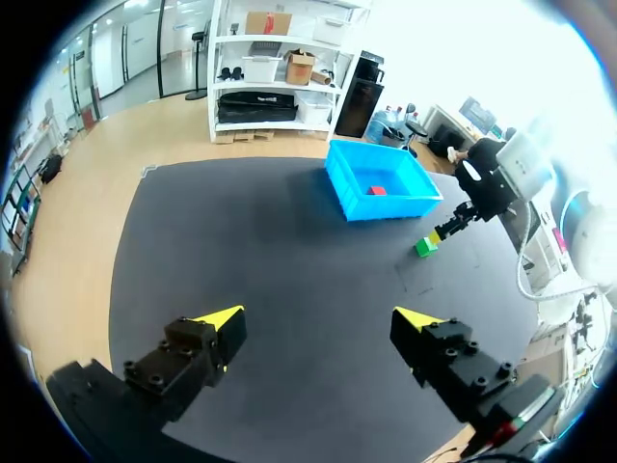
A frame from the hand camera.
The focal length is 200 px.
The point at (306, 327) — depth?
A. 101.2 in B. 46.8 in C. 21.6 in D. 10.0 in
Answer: D.
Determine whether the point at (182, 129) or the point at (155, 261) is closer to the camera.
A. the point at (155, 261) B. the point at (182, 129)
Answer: A.
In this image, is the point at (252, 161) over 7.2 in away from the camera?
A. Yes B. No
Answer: A.
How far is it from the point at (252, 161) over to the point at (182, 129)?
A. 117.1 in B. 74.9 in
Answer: B.
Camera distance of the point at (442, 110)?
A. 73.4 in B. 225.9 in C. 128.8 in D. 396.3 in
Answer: A.
